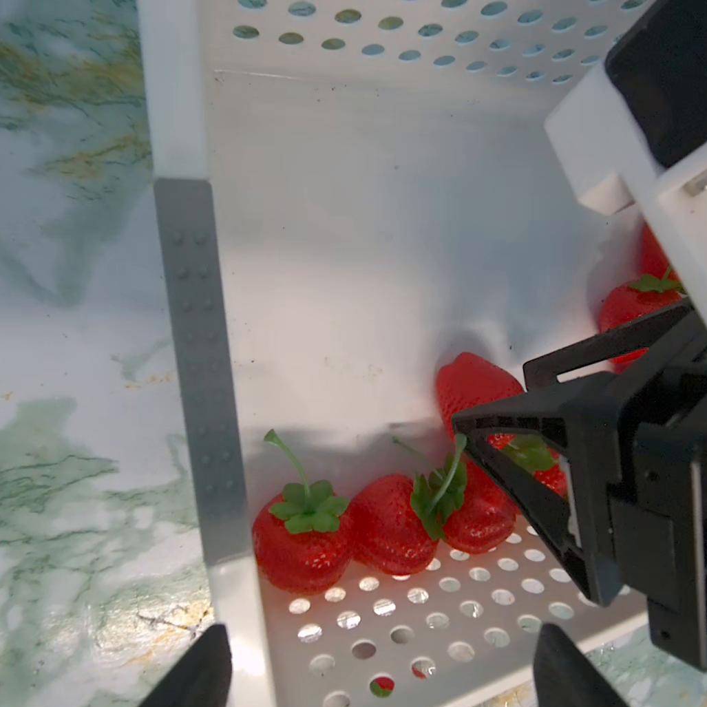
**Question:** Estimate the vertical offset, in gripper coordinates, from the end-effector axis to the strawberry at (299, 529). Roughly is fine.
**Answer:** 3 cm down

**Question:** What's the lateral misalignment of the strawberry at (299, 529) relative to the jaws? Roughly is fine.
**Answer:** 3 cm to the left

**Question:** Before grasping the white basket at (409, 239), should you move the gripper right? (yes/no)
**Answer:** yes

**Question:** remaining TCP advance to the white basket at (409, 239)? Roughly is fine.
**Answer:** 15 cm

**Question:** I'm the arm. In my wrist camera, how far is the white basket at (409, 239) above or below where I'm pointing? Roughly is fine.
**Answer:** 5 cm up

